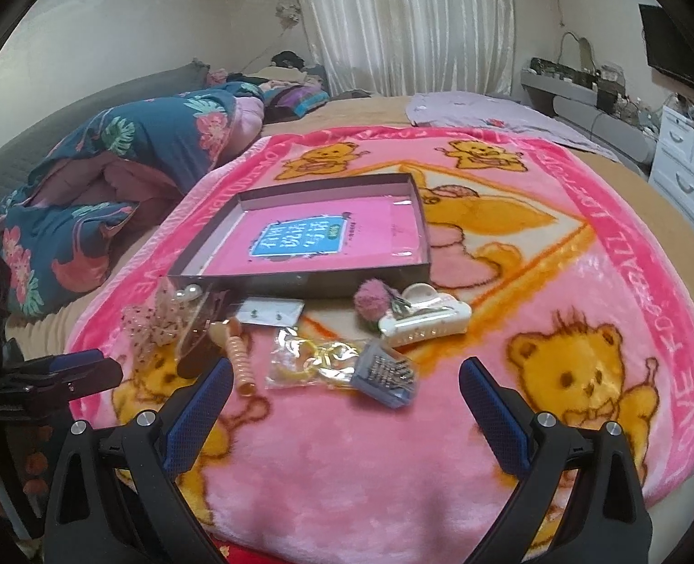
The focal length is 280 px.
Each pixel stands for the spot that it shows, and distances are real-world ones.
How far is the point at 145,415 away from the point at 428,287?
0.210 metres

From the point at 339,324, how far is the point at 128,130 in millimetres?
601

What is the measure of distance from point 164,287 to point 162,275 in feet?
0.350

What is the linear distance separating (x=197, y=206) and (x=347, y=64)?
246.6 centimetres

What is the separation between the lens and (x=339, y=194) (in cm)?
43.0

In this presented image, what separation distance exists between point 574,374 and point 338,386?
0.197 metres

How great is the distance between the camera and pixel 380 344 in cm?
19.2

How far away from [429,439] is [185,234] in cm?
50.0

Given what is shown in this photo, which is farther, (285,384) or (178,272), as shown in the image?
(178,272)

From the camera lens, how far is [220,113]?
591 millimetres

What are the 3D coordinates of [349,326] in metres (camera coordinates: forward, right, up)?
(0.248, 0.002, -0.039)

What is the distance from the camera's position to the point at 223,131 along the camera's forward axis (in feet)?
1.961

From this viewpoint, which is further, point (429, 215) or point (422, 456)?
point (429, 215)

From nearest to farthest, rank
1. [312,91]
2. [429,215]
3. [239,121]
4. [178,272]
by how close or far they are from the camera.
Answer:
[178,272] < [429,215] < [239,121] < [312,91]

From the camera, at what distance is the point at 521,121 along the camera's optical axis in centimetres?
75.0

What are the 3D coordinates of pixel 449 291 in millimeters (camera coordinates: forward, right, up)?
(265, 102, -9)

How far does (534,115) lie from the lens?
0.910m

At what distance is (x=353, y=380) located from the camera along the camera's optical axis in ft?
0.575

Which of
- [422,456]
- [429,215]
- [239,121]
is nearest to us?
[422,456]

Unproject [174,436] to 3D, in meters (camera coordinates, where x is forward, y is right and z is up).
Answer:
(0.059, -0.049, -0.044)

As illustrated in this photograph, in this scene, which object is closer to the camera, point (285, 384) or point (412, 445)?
point (412, 445)

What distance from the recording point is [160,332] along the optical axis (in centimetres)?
23.4

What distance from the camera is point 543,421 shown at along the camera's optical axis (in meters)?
0.060
